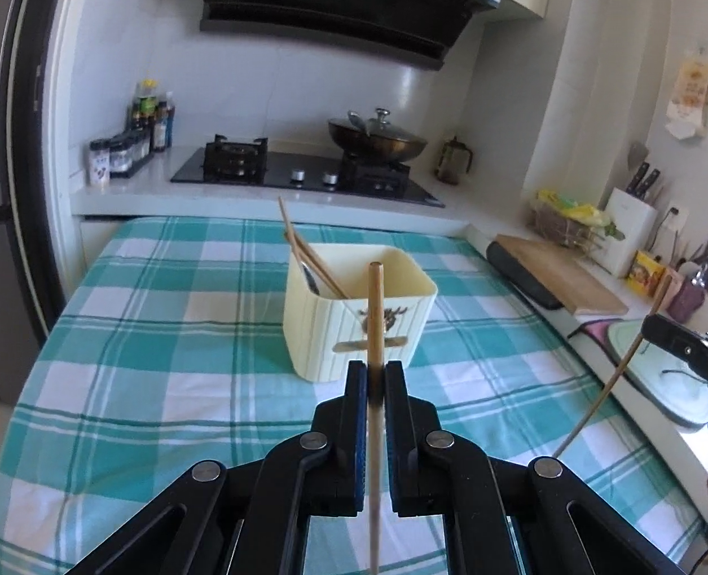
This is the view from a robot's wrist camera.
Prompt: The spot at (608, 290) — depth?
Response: It's about 0.672 m away.

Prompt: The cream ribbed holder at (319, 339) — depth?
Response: It's about 0.378 m away.

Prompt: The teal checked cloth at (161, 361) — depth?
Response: It's about 0.383 m away.

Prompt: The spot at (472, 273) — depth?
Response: It's about 0.771 m away.

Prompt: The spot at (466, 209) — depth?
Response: It's about 1.013 m away.

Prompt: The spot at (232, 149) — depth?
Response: It's about 0.927 m away.

